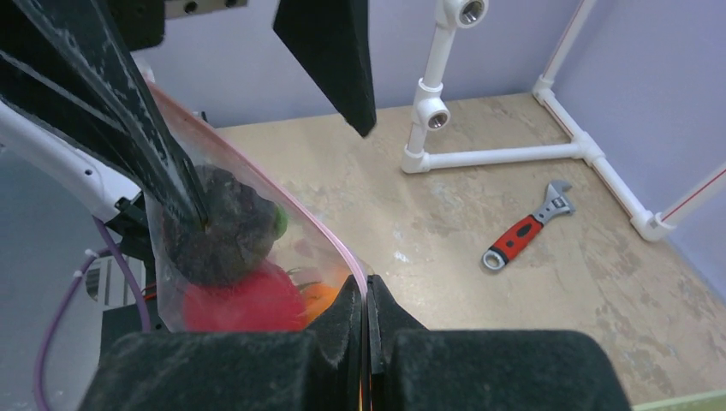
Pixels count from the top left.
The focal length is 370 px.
greater camera distance (the point at [216, 61], the point at [134, 221]):
point at [216, 61]
deeper of the point at [666, 178] and the point at [218, 182]:
point at [666, 178]
camera range to the point at [160, 62] (centimetres):
58.2
Euclidean the point at [385, 310]–the point at [160, 62] (centimetres):
64.6
the point at [385, 310] depth estimate (centimetres):
9.4
distance between the point at [216, 61] and the point at [248, 98] (centimetres):
8.4
the point at [248, 98] range from camera (centimetres):
66.9
